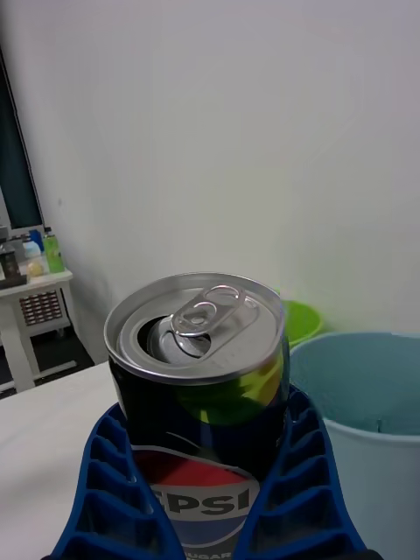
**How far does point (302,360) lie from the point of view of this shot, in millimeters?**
347 mm

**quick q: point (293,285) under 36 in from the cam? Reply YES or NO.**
YES

